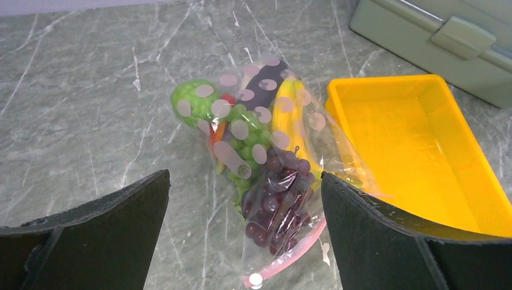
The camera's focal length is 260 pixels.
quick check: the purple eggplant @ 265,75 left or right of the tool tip right
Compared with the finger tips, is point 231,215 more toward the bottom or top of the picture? bottom
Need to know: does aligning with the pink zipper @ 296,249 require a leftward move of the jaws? no
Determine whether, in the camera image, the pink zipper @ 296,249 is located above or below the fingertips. below
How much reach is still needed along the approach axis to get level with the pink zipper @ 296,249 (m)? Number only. 0.027
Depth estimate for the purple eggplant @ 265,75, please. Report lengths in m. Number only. 0.383
